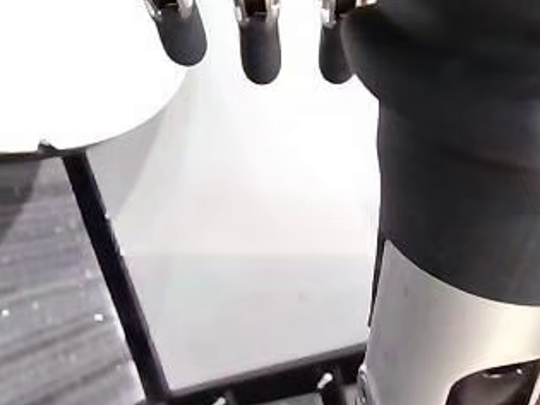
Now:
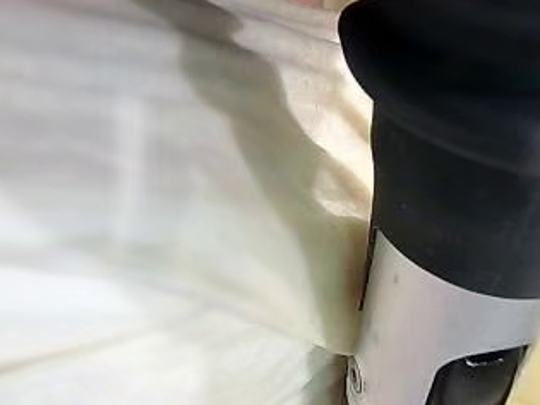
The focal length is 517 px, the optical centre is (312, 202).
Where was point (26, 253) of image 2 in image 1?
out of view
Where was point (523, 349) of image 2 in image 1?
on the gripper
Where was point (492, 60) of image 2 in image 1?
on the gripper
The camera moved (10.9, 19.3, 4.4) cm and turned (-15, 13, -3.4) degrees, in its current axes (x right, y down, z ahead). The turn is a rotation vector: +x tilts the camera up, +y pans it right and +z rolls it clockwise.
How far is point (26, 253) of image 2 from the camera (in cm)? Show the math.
Match in image 1: out of view, so can't triangulate
Depth by eye ≈ 11.1 cm
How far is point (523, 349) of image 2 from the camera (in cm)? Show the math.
Match in image 1: it moves with the camera, so can't triangulate
Depth by eye ≈ 8.0 cm
